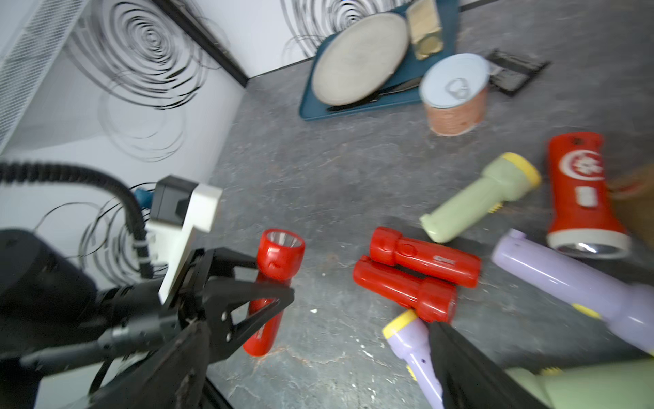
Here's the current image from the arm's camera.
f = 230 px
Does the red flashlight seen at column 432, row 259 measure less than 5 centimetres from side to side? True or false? true
